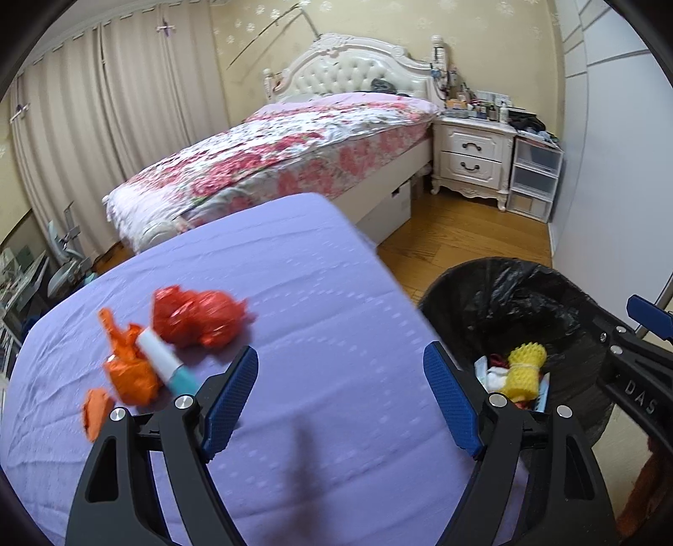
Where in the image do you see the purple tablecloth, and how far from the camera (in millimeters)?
(295, 274), 223 millimeters

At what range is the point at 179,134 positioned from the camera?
2039 mm

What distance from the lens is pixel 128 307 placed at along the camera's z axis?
0.228 metres

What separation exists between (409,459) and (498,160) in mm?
1668

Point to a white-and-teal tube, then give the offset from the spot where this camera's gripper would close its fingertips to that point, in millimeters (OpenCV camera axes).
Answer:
[167,361], offset (-113, 18, 5)

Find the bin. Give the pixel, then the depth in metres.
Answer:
[505, 302], 0.290 metres

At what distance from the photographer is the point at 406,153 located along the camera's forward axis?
119.6 cm

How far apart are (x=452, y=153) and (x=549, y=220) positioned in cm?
79.7

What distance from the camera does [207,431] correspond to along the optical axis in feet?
0.200

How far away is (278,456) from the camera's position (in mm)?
114

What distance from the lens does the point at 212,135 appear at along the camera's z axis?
7.777 feet

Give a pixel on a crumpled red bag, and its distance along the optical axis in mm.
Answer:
[197,317], 163 mm

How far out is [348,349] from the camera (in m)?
0.160

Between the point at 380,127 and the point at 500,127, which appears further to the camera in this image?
the point at 500,127

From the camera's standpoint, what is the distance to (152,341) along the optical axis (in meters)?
0.141

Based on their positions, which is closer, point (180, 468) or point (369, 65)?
point (180, 468)

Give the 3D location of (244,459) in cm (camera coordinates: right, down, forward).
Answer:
(-5.4, 10.0, 11.2)

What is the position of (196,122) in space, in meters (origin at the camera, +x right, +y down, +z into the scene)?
(-1.601, -1.780, 2.137)

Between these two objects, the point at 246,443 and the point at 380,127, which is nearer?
the point at 246,443

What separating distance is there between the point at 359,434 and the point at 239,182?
1.940 feet

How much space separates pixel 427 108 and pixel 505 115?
0.580m
